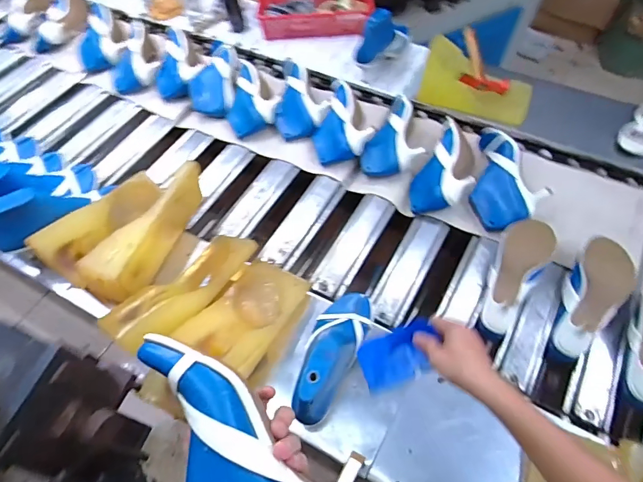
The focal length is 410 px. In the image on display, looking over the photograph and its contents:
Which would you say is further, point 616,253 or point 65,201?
point 65,201

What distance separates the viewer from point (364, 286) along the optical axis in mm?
1093

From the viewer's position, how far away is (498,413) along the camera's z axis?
47.9 cm

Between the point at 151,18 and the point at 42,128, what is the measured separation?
1.626ft

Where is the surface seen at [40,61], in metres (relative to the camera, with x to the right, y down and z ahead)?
(-0.850, -0.540, 1.233)

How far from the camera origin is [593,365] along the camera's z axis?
779mm

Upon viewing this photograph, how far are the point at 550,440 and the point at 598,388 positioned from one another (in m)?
0.410

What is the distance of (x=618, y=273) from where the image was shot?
2.505ft

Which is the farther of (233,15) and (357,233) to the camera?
(233,15)

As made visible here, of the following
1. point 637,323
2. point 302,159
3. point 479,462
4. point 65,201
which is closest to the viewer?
point 479,462

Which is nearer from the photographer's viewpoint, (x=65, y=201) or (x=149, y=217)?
(x=149, y=217)

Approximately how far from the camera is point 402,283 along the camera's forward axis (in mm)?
862

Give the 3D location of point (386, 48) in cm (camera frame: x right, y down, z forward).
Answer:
(17.0, -50.4, 110.9)

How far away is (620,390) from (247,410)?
0.737 metres

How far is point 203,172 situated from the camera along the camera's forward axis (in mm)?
1041

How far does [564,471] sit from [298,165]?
814 mm

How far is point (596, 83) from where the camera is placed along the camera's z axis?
161.6cm

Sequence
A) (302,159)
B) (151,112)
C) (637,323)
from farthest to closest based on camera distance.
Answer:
(151,112)
(302,159)
(637,323)

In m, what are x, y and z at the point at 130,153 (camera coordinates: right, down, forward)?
(-0.491, -0.222, 1.044)

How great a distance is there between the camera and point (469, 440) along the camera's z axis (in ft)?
2.205

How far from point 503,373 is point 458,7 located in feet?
3.835

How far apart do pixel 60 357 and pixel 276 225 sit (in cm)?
57.6

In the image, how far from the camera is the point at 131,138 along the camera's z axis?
3.543 ft
